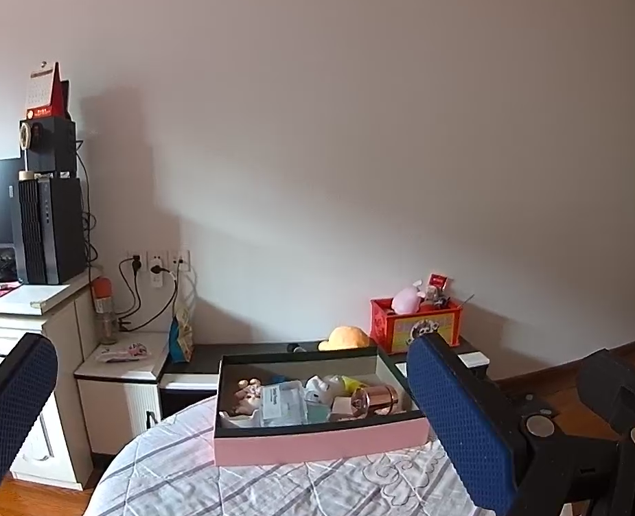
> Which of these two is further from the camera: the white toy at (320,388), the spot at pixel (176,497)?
The white toy at (320,388).
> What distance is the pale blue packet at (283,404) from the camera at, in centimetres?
Roughly 52.9 centimetres.
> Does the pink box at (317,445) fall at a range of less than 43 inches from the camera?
Yes.
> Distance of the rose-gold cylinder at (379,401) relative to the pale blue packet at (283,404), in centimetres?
Roughly 13.1 centimetres.
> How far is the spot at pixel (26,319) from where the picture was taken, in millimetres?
Roughly 1009 millimetres.
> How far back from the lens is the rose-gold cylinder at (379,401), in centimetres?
Roughly 55.4 centimetres.
